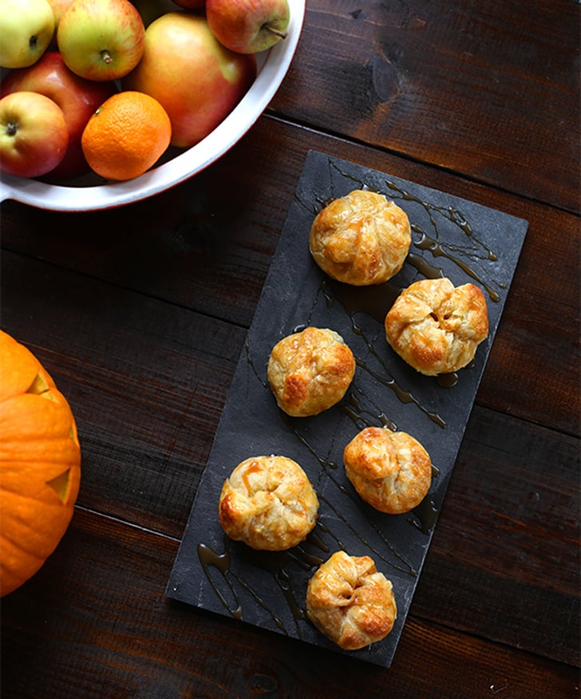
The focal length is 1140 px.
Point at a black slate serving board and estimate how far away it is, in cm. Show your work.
Position in the image: (361, 407)
Opposite edges: (262, 626), (425, 187)
Apparent size = √((425 − 262)² + (626 − 187)²) = 468 px
Physical size ≈ 36.7 cm
Depth = focal length × physical size / apparent size = 1140 × 36.7 / 468 = 89.4 cm
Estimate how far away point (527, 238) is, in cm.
92.0
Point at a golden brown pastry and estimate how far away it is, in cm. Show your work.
Position in the image: (437, 325)
Opposite edges: (388, 341), (486, 308)
Apparent size = √((486 − 388)² + (341 − 308)²) = 103 px
Physical size ≈ 8.0 cm
Depth = focal length × physical size / apparent size = 1140 × 8.0 / 103 = 88.5 cm
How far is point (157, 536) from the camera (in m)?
0.886
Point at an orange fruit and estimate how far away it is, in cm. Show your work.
Position in the image: (126, 136)
Opposite edges: (92, 169), (159, 103)
Apparent size = √((159 − 92)² + (169 − 103)²) = 94 px
Physical size ≈ 6.6 cm
Depth = focal length × physical size / apparent size = 1140 × 6.6 / 94 = 80.0 cm
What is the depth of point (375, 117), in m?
0.916
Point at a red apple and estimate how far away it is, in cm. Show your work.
Position in the image: (190, 74)
Opposite edges: (160, 17), (217, 124)
Apparent size = √((217 − 160)² + (124 − 17)²) = 121 px
Physical size ≈ 8.7 cm
Depth = focal length × physical size / apparent size = 1140 × 8.7 / 121 = 82.0 cm
